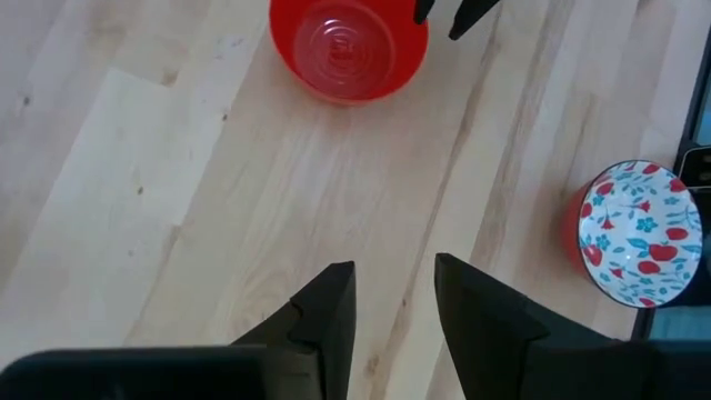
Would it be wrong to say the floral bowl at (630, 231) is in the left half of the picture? Yes
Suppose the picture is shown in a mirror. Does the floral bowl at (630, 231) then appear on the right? No
